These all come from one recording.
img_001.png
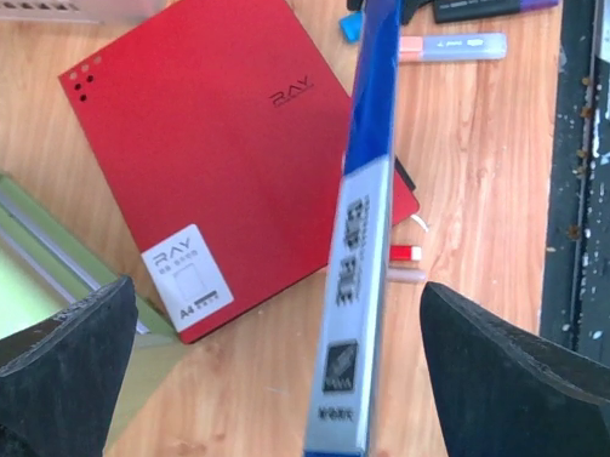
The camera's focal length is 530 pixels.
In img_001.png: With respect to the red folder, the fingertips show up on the right side of the frame.
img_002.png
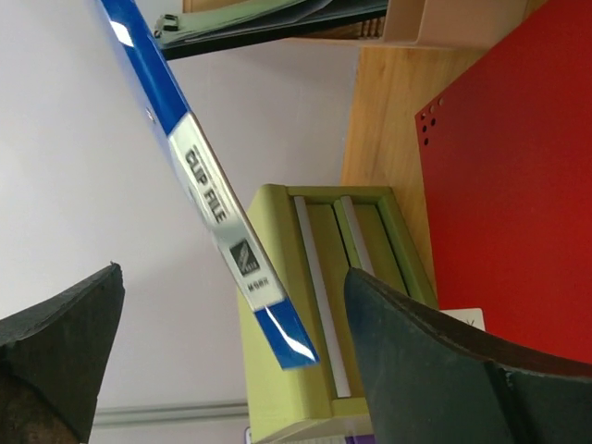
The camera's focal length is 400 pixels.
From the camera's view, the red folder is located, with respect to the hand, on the right.
